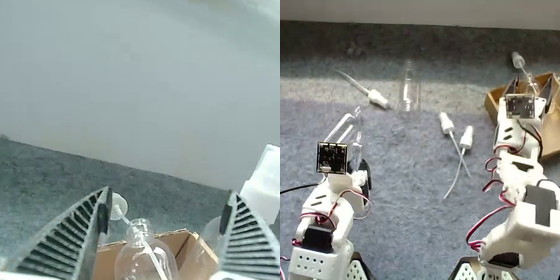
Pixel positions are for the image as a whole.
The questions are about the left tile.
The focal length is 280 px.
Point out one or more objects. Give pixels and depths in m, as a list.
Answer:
- pale wall (130, 74): 0.337 m
- open-necked bottle (142, 239): 0.188 m

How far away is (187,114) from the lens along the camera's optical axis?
374mm

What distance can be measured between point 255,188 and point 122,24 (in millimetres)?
237

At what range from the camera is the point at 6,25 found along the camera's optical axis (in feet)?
0.958

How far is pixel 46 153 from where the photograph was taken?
1.127 ft

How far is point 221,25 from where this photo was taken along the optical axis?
1.090 feet

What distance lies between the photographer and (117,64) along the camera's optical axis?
329 mm

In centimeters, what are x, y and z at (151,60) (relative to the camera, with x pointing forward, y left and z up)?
(33.5, -1.4, 9.6)

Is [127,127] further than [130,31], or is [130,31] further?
[127,127]

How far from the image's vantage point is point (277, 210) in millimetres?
151

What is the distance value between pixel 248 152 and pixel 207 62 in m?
0.157

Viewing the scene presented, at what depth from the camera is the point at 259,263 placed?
83 millimetres

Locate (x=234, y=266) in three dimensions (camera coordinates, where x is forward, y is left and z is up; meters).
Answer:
(0.083, -0.028, -0.038)

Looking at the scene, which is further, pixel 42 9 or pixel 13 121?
pixel 13 121

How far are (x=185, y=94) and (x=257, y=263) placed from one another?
0.969 feet

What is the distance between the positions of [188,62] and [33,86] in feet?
0.617

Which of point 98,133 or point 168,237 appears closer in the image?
point 168,237

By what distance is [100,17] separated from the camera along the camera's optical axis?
305 millimetres
